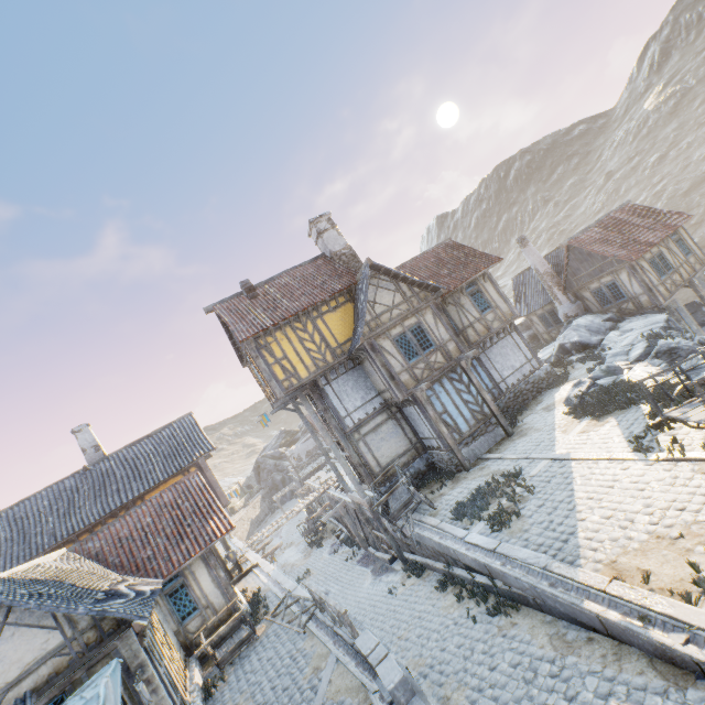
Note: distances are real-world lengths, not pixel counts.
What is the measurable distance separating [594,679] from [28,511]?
78.4 ft

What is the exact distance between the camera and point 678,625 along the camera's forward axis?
511cm

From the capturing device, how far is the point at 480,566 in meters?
9.16

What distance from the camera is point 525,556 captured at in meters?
8.11

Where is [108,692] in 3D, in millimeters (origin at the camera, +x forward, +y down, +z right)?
(7465, 7197, -5167)

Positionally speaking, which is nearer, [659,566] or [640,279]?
[659,566]

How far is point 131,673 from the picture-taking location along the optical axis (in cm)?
891

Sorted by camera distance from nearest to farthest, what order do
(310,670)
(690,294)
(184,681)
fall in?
(310,670) < (184,681) < (690,294)

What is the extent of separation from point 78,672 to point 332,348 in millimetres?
12814

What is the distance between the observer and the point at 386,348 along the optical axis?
51.4 feet

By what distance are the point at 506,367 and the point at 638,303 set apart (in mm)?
9840

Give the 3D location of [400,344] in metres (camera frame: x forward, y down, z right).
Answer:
(15.86, -0.37, 2.16)

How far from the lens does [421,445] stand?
17.4 meters

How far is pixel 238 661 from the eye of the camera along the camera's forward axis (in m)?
11.7

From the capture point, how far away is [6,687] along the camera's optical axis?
8188 mm

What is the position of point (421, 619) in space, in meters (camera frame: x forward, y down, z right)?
(10.91, 8.26, 2.13)

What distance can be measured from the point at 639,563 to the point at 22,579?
14.8 meters

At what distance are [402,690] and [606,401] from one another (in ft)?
36.2

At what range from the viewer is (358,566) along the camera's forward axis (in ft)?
67.1

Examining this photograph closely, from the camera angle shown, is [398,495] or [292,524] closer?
[398,495]

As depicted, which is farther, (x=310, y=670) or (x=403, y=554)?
(x=403, y=554)

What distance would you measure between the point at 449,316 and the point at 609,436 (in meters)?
8.88

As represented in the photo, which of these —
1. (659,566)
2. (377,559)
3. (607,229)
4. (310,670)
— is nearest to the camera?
(659,566)
